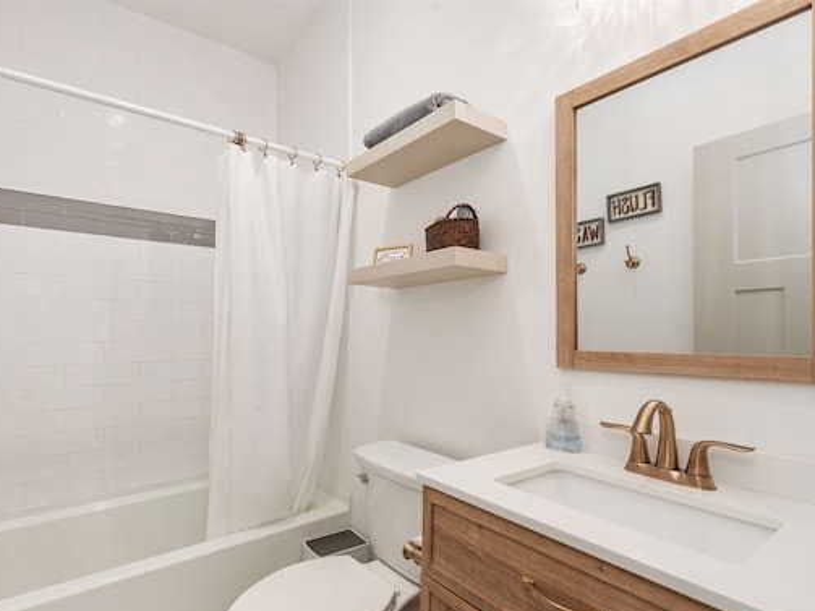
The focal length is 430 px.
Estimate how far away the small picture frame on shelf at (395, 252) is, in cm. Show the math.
Opposite edges: (373, 256), (413, 250)
Physical size ≈ 15.0 cm
Size in pixels = √((413 − 373)² + (256 − 250)²) = 40 px
Distance from the camera = focal length × physical size / size in pixels = 430 × 15.0 / 40 = 161.2 cm
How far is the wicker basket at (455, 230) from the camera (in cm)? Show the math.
Opposite edges: (425, 229), (479, 228)
Physical size ≈ 16.5 cm
Size in pixels = √((479 − 425)² + (229 − 228)²) = 54 px
Distance from the camera = focal length × physical size / size in pixels = 430 × 16.5 / 54 = 131.4 cm
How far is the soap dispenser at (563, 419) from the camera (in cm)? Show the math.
Opposite edges: (563, 375), (576, 452)
Physical size ≈ 20.2 cm
Size in pixels = √((576 − 563)² + (452 − 375)²) = 78 px
Distance from the camera = focal length × physical size / size in pixels = 430 × 20.2 / 78 = 111.4 cm
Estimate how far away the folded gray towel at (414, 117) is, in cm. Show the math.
Opposite edges: (362, 141), (455, 95)
Physical size ≈ 32.2 cm
Size in pixels = √((455 − 362)² + (141 − 95)²) = 104 px
Distance from the camera = focal length × physical size / size in pixels = 430 × 32.2 / 104 = 133.1 cm
